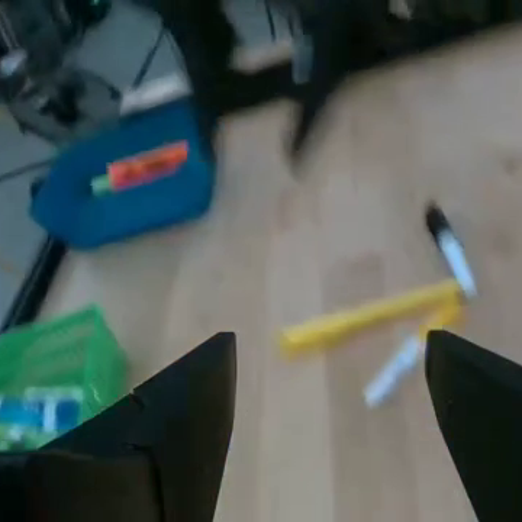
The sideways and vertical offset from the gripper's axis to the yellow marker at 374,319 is 53 millimeters to the right and 93 millimeters down.
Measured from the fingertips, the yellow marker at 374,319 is 227 millimeters away.
